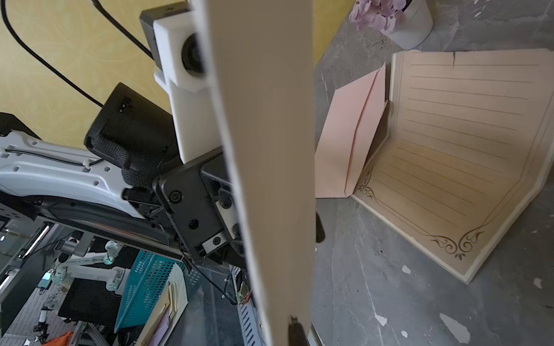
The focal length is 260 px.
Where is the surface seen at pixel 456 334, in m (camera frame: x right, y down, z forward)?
(0.149, 0.126, 0.210)

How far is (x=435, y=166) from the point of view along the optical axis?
0.29 meters

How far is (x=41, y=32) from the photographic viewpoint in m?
0.54

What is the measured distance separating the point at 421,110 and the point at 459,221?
0.13m

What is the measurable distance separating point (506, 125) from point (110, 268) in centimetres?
140.7

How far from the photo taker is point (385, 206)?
12.61 inches

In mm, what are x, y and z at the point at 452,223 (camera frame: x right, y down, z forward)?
(168, 45, 248)

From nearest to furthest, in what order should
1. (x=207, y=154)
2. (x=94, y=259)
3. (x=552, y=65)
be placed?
(x=207, y=154) → (x=552, y=65) → (x=94, y=259)

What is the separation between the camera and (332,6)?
68.3 centimetres

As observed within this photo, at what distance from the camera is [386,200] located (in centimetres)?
32.2

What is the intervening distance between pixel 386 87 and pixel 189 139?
0.36 m

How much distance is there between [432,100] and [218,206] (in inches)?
10.59

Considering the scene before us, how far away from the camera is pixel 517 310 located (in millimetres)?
188

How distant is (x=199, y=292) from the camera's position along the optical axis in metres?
0.64

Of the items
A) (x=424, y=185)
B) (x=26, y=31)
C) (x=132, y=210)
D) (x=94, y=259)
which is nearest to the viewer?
(x=424, y=185)

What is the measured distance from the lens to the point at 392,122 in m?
0.36

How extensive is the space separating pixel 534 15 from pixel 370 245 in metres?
0.28

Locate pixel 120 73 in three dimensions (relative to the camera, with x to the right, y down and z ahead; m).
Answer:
(-0.344, -0.204, 0.602)

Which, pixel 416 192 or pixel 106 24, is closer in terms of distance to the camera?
pixel 416 192

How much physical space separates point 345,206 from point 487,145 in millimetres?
176

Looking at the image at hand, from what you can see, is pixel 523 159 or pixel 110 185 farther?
pixel 110 185

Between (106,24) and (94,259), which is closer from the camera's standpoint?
(106,24)

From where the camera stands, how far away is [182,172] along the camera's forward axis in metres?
0.16
